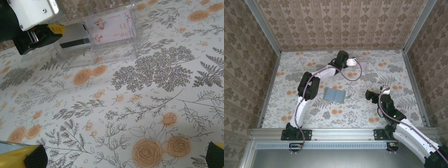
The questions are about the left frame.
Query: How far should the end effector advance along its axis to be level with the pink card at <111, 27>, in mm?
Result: 284 millimetres along the approach axis.
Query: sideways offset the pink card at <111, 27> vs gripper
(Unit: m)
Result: Maybe 0.027 metres to the left.
